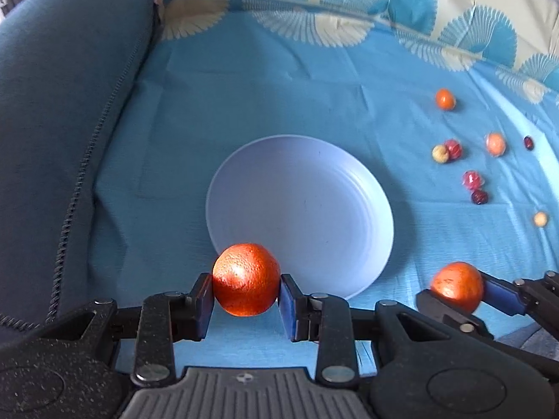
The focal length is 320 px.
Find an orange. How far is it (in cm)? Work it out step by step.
Location: (246, 274)
Edge pixels: (246, 243), (246, 316)
Apparent span = 316 − 243 = 73 px
True span ≈ 3.4 cm
Depth = focal length × true span / apparent span = 320 × 3.4 / 73 = 14.9 cm
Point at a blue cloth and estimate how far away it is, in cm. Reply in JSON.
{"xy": [236, 83], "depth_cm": 44.1}
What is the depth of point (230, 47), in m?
0.49
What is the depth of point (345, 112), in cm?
43.2
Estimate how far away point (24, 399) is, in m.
0.04
